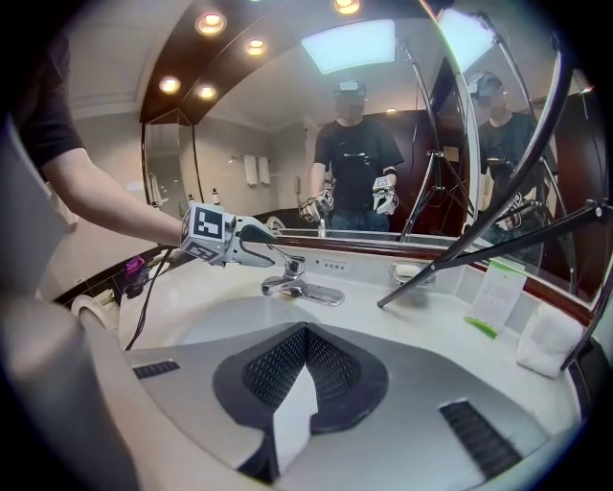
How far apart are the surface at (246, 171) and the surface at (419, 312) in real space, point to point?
1.918 metres
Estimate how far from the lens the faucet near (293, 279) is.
0.369 metres
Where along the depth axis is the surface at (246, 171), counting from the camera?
1.529 metres
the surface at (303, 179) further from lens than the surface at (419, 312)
yes
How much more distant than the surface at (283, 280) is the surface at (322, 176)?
0.469 metres
